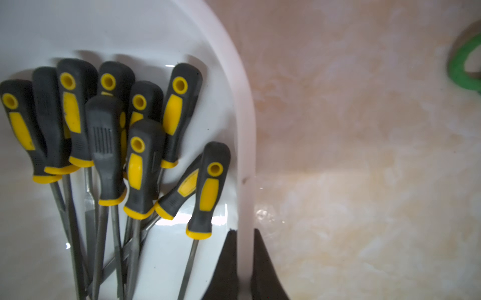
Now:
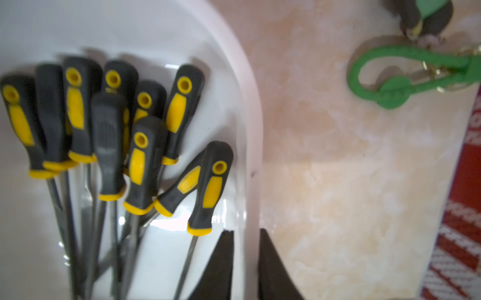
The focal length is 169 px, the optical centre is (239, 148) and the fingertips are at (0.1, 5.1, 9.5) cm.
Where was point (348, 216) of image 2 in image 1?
[427, 218]
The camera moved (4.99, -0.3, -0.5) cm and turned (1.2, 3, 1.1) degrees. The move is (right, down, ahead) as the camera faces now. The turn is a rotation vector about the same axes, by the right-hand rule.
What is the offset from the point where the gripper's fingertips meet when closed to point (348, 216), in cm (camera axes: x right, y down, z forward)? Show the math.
In image 1: (427, 218)
Lens distortion: small
Without the rotation = (427, 218) rotated by (-1.2, -3, -1.1) degrees = (411, 215)
Parallax in x = 411 - 348 = 63 px
Pixels from centre = 411 - 239 = 172 px
Depth = (focal length × move right - pixels from centre × move ahead) / parallax = (169 × 4.99 - 172 × (-0.5)) / 63 = (843.31 - (-86)) / 63 = 929.31 / 63 = 14.8 cm
Right of the camera ≈ 9.6 cm
Down from the camera ≈ 5.6 cm
From the fingertips = (right, down, depth) - fingertips = (9.6, 5.6, 14.8) - (0.1, 5.1, 9.5) = (9.5, 0.5, 5.3) cm
Between the fingers? no
